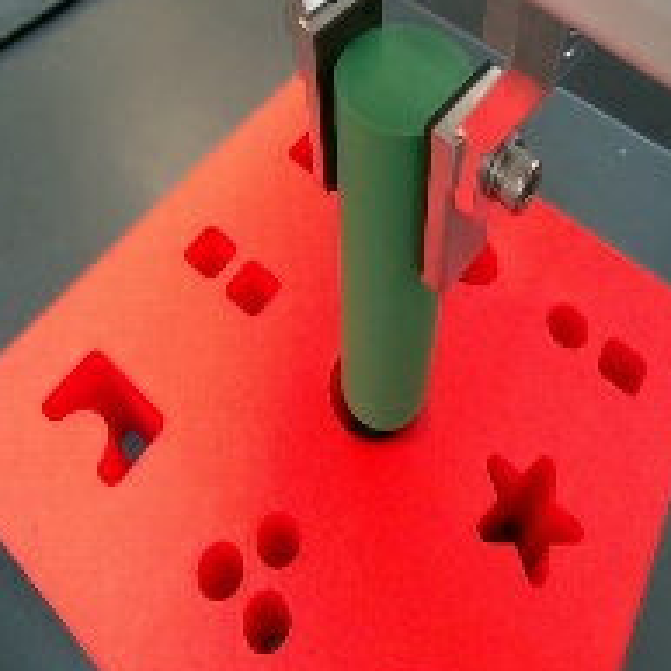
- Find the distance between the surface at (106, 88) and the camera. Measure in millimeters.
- approximately 365 millimeters
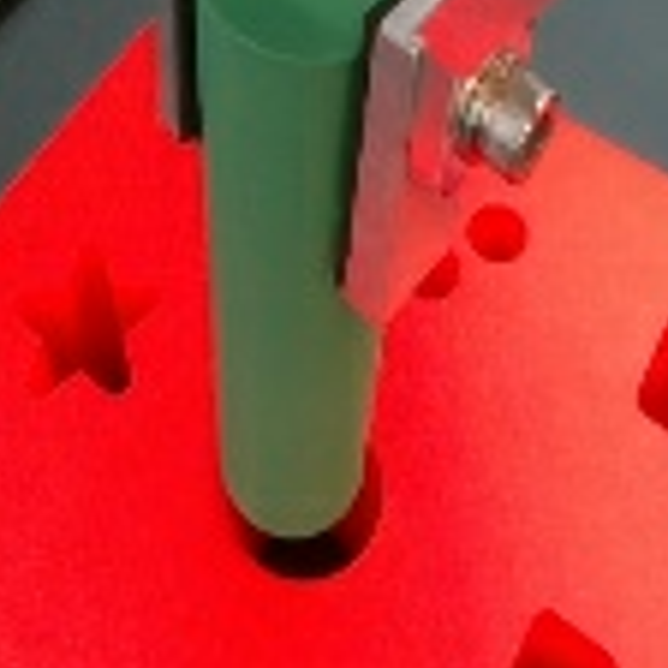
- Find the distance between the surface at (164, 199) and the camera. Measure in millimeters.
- approximately 252 millimeters
